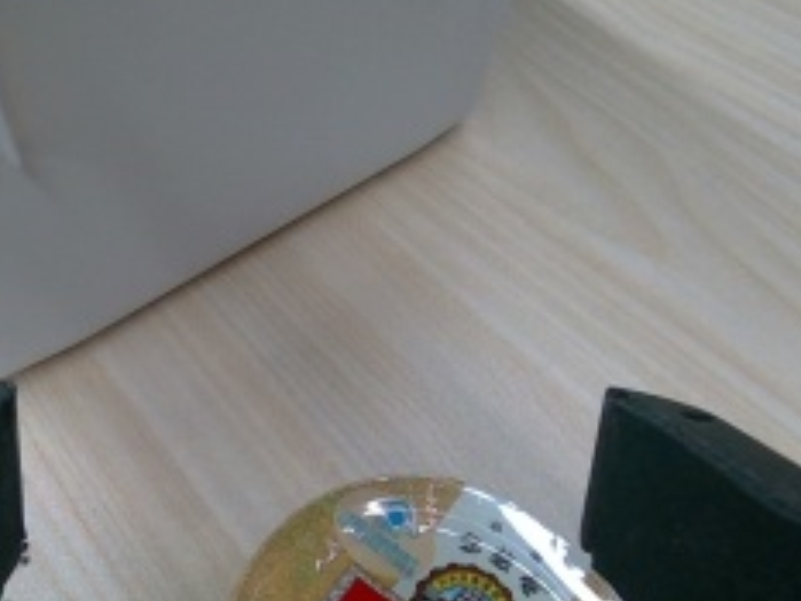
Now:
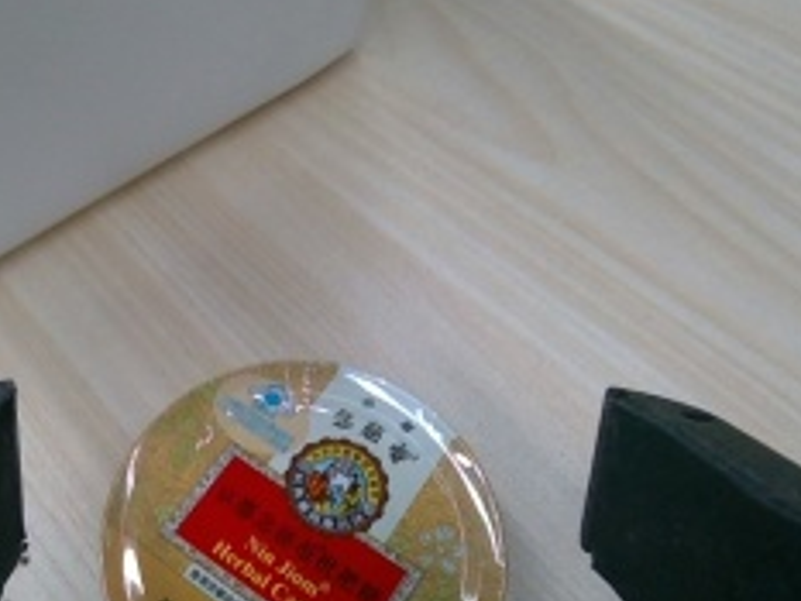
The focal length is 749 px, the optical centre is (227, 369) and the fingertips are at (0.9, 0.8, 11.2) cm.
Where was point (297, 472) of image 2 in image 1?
[423, 599]
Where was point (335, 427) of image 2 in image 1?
[462, 551]
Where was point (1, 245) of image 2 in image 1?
[104, 320]
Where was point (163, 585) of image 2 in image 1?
out of view
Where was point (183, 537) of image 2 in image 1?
out of view
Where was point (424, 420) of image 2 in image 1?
[556, 550]
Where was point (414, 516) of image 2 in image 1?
out of view
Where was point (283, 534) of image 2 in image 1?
out of view
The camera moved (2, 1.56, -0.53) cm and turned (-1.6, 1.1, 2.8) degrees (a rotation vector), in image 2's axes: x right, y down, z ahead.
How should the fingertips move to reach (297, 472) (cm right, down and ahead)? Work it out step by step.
In image 1: (423, 599)
Lens distortion: small
Without the rotation = (423, 599) rotated by (1.6, -1.1, -2.8) degrees = (417, 566)
Shift in x = 417 − 297 = 120 px
Pixels from centre = 417 − 227 = 190 px
Depth = (focal length × move right − pixels from centre × move ahead) ÷ shift = (749 × 2 − 190 × (-0.53)) ÷ 120 = (1498 − (-100.7)) ÷ 120 = 1598.7 ÷ 120 = 13.3 cm
Right of the camera = (x − centre x) × depth ÷ focal length = (297 − 227) × 13.3 ÷ 749 = 1.2 cm
Down from the camera = (y − centre y) × depth ÷ focal length = (472 − 369) × 13.3 ÷ 749 = 1.8 cm
From the fingertips = (right, down, depth) − fingertips = (1.2, 1.8, 13.3) − (0.9, 0.8, 11.2) = (0.3, 1.0, 2.1) cm
Between the fingers? no
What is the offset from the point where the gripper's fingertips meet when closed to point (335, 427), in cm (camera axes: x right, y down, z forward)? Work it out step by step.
In image 1: (462, 551)
Lens distortion: small
Without the rotation = (462, 551) rotated by (1.6, -1.1, -2.8) degrees = (453, 517)
Shift in x = 453 − 335 = 118 px
Pixels from centre = 453 − 227 = 226 px
Depth = (focal length × move right − pixels from centre × move ahead) ÷ shift = (749 × 2 − 226 × (-0.53)) ÷ 118 = (1498 − (-119.78)) ÷ 118 = 1617.78 ÷ 118 = 13.7 cm
Right of the camera = (x − centre x) × depth ÷ focal length = (335 − 227) × 13.7 ÷ 749 = 2.0 cm
Down from the camera = (y − centre y) × depth ÷ focal length = (427 − 369) × 13.7 ÷ 749 = 1.1 cm
From the fingertips = (right, down, depth) − fingertips = (2.0, 1.1, 13.7) − (0.9, 0.8, 11.2) = (1.1, 0.3, 2.5) cm
Between the fingers? no
